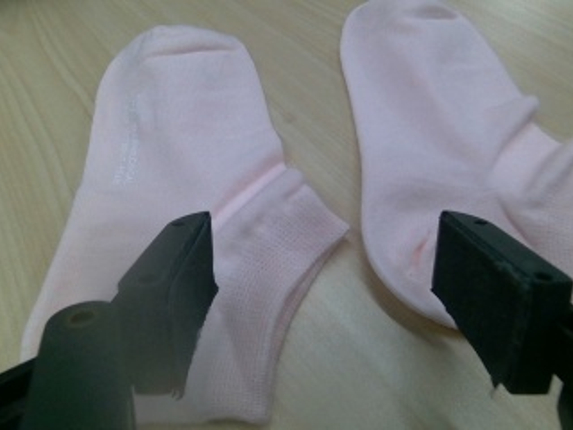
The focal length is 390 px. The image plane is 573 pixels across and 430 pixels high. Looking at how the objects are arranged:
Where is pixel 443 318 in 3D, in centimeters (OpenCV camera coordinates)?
(4.6, 3.0, 11.4)

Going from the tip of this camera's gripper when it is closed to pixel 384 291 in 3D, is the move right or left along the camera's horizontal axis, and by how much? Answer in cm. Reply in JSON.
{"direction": "right", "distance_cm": 2.1}

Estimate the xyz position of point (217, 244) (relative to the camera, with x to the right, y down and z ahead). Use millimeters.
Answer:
(-24, 10, 135)

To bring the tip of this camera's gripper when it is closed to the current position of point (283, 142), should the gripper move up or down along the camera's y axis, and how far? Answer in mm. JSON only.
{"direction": "up", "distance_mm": 37}

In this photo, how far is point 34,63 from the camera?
0.680ft

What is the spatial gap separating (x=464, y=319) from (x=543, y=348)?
0.058 ft

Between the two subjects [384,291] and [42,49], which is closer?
[384,291]

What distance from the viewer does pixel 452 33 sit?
0.643ft

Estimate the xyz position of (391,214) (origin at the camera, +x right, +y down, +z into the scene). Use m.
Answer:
(0.037, 0.000, 0.136)

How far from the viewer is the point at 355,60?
19.3cm

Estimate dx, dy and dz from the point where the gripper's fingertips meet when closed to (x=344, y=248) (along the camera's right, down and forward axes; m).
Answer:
(0.010, 0.005, 0.019)

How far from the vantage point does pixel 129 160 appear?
0.523ft

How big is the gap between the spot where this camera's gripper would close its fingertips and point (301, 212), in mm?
29

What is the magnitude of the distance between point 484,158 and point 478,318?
0.09 m

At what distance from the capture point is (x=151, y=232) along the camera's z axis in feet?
0.46

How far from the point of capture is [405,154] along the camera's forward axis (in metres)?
0.15

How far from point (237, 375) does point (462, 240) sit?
70 millimetres

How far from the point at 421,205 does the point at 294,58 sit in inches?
4.20

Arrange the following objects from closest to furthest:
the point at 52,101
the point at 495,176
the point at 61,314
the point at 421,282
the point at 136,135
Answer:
1. the point at 61,314
2. the point at 421,282
3. the point at 495,176
4. the point at 136,135
5. the point at 52,101

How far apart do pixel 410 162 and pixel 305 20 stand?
0.401 feet

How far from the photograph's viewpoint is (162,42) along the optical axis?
0.592 feet

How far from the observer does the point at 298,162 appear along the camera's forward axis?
15.6cm

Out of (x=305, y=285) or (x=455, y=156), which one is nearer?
(x=305, y=285)

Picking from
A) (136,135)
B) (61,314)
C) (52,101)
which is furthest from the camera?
(52,101)

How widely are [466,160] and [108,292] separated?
0.14m

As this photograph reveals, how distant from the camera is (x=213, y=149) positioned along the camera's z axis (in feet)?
0.53
